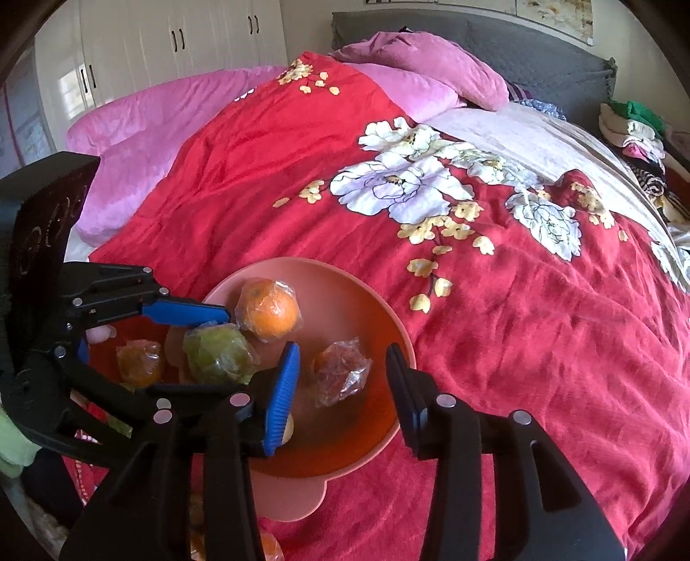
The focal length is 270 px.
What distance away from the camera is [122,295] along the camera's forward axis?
0.119 meters

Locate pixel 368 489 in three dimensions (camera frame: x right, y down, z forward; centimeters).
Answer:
(1.4, 10.1, 10.2)

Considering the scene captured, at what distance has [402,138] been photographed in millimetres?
383

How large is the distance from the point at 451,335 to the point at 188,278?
8.93 inches

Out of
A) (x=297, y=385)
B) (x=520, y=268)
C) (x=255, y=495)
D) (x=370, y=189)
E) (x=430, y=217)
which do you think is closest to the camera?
(x=255, y=495)

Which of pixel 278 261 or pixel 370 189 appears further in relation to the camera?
pixel 370 189

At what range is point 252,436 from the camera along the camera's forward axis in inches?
2.56

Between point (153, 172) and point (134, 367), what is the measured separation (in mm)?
288

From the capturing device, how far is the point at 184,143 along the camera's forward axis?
286 mm

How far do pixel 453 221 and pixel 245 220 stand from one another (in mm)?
200

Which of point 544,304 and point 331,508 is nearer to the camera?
point 331,508

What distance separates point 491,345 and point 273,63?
295.7 cm

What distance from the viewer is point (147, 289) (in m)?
0.136

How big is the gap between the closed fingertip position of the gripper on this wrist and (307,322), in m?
0.051

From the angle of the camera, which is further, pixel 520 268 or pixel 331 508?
pixel 520 268

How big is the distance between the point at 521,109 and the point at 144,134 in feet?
4.633

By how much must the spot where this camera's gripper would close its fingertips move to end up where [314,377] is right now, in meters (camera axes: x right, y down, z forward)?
(-0.016, 0.013, 0.007)

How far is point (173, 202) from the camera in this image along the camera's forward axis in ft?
0.990

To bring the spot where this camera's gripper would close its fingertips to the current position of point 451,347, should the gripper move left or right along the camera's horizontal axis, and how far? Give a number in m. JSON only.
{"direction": "right", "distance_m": 0.069}

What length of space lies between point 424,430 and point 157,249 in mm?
309

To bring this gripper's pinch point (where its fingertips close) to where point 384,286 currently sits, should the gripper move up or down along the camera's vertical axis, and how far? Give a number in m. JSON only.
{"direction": "up", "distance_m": 0.035}

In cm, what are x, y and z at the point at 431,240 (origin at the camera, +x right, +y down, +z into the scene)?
(7.5, -3.7, 21.1)

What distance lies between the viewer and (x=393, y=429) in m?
0.108

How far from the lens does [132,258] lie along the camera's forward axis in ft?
0.807

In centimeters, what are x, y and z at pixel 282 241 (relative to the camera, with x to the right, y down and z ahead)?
(-5.1, -3.8, 22.5)

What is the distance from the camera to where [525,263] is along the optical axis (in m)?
0.180

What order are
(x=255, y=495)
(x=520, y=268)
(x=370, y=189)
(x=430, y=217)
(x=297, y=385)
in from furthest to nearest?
(x=370, y=189) → (x=430, y=217) → (x=520, y=268) → (x=297, y=385) → (x=255, y=495)
